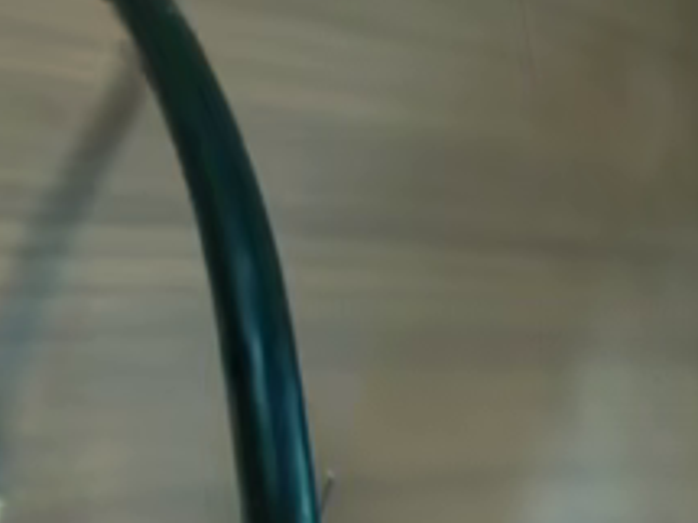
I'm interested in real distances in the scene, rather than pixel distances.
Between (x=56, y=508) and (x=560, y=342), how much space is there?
25.0 centimetres

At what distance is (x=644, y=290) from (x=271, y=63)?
0.760 feet

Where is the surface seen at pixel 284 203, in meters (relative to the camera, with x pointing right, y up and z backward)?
(-0.026, 0.023, -0.416)

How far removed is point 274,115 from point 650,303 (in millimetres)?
231

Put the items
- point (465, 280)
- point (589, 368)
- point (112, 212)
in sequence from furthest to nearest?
point (589, 368) > point (465, 280) > point (112, 212)

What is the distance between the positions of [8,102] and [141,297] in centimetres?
8.1

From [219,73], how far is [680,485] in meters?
0.303

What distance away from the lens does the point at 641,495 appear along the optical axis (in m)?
0.505

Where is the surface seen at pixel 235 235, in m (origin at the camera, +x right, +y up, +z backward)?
(-0.010, 0.002, -0.090)

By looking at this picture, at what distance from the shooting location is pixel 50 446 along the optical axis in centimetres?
34.1

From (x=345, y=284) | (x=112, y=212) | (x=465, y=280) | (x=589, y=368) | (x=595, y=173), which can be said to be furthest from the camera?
(x=595, y=173)

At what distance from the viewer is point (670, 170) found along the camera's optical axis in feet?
1.872

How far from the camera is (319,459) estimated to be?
0.402 meters

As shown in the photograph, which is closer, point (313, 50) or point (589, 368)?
point (313, 50)

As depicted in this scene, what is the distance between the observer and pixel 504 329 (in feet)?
1.557

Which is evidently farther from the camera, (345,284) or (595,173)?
(595,173)

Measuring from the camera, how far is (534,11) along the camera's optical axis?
1.744 feet

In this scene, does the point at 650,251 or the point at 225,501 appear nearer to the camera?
the point at 225,501

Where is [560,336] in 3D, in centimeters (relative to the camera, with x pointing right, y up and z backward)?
(9.7, -3.5, -49.4)

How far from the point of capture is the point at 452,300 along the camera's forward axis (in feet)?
1.507

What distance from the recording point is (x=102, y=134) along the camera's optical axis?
1.232 feet

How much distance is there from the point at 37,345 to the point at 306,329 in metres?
0.108

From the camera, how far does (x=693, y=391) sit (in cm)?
54.4
